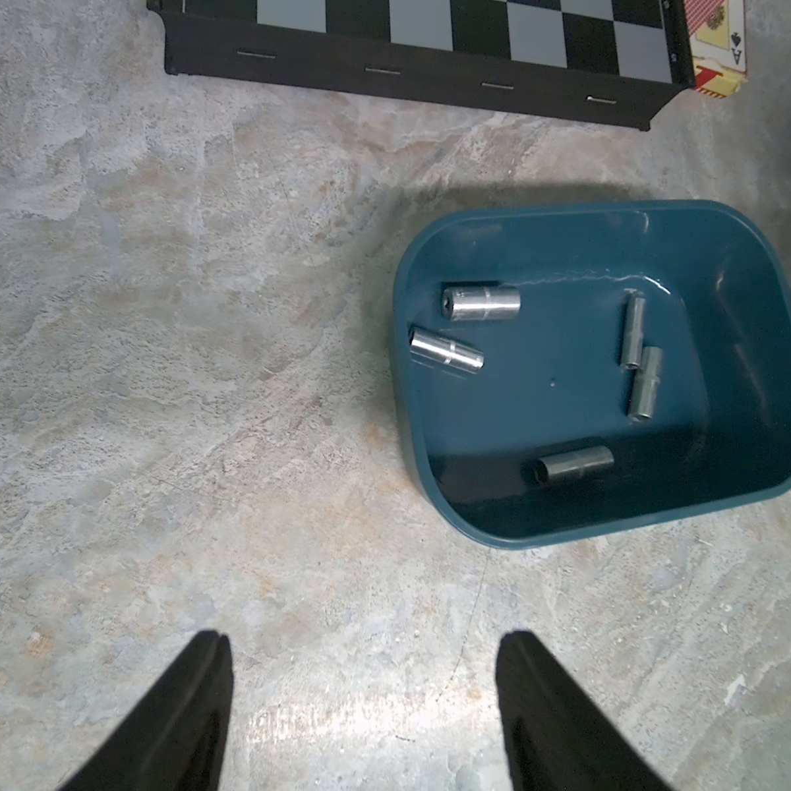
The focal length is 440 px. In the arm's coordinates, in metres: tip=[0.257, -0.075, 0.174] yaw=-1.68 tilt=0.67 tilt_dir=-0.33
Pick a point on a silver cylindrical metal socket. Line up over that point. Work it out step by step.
Silver cylindrical metal socket: at (646, 377)
Going straight down, the gripper lands at: (318, 550)
Offset right in the image ≈ 0.221 m
Offset up in the image ≈ 0.101 m
Image right, in the arm's axes = (cos(yaw), sin(yaw)) = (cos(-1.68), sin(-1.68)) = (-0.109, -0.994)
Image up, in the arm's axes = (-sin(yaw), cos(yaw)) = (0.994, -0.109)
Move = offset right × image right + offset up × image up = 0.221 × (-0.109, -0.994) + 0.101 × (0.994, -0.109) = (0.076, -0.231) m
Goal = tip + move = (0.257, -0.075) + (0.076, -0.231) = (0.333, -0.306) m
Distance to move = √(0.076² + (-0.231)²) = 0.243 m
Lined up to begin with (within 0.02 m)? 0.243 ≥ 0.02, so no
